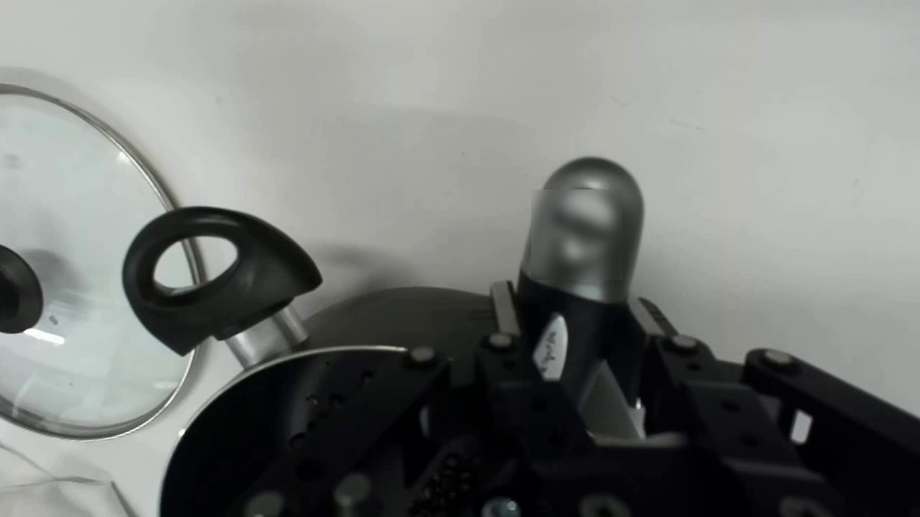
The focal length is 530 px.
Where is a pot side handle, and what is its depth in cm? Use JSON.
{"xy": [223, 280], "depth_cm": 22.3}
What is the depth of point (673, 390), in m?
0.116
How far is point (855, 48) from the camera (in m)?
0.249
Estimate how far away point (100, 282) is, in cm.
36.4
